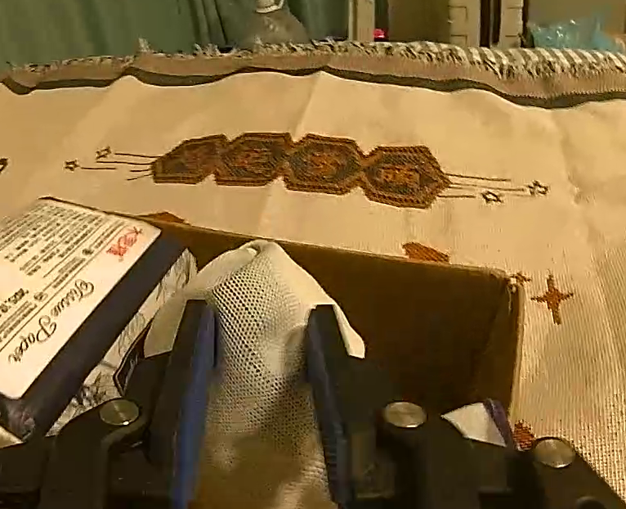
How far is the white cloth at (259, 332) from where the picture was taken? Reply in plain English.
Around 12.2 centimetres.
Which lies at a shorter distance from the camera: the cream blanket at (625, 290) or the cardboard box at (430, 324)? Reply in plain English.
The cardboard box, I think.
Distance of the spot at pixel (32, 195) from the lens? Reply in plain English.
I'd say 43.7 centimetres.
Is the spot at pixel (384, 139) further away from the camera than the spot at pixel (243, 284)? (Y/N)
Y
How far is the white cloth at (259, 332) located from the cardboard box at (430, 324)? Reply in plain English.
It comes to 13.7 centimetres.
